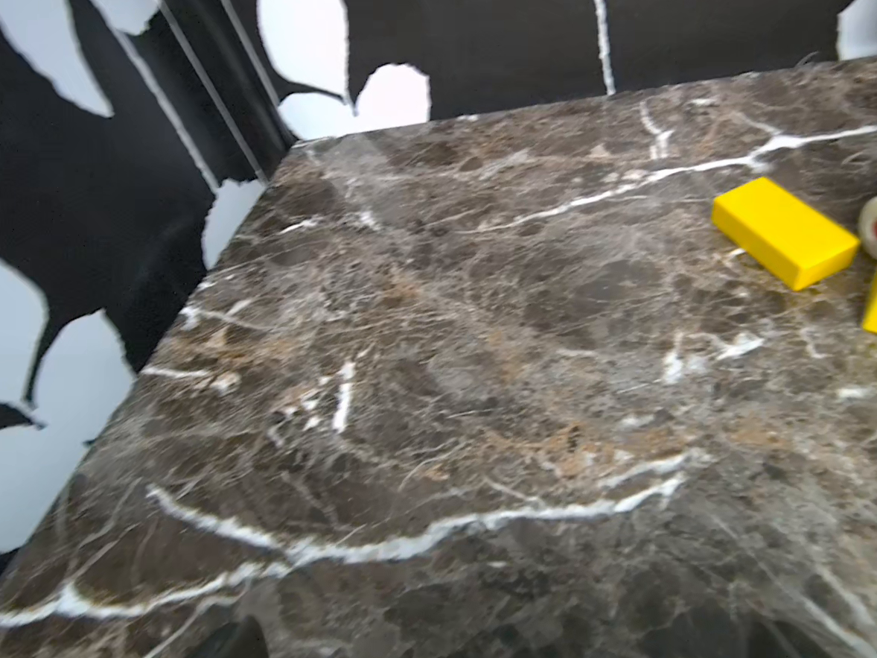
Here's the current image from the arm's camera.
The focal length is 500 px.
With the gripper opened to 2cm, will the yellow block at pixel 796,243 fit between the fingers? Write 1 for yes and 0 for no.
0
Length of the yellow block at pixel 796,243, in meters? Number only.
0.062
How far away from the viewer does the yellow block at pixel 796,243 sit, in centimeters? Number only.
21.9
